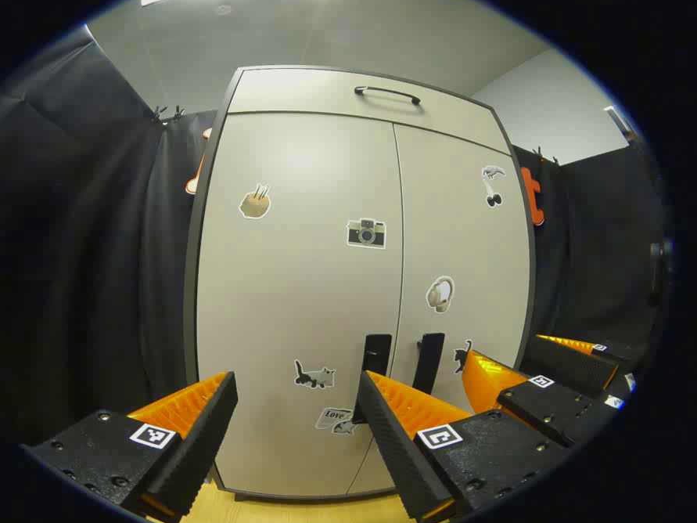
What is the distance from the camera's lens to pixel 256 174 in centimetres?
27.2

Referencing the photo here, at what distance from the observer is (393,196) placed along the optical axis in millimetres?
307

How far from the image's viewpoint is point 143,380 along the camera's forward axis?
0.513m

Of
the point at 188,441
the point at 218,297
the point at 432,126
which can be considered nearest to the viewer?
the point at 188,441

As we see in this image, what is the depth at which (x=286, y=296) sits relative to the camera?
10.66 inches

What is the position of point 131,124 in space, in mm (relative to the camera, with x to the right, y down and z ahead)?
(-624, -496, 430)

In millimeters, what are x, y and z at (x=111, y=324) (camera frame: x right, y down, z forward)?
(-639, 203, 435)

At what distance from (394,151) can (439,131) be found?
112 mm

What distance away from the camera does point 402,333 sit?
0.976 ft

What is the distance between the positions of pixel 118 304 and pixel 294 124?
2.283 ft

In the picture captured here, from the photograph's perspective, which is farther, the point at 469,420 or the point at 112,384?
the point at 112,384

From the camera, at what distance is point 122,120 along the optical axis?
38.1 cm

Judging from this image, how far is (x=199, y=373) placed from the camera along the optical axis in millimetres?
239

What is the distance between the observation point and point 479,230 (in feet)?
1.101

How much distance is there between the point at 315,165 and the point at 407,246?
16.0 centimetres

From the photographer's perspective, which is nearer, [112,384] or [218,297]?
[218,297]

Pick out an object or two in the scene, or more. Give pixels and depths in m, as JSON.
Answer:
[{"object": "pale double-door shoe cabinet", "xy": [299, 293], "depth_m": 0.274}, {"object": "curved handle", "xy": [398, 94], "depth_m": 0.326}]

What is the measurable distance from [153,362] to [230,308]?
634 millimetres
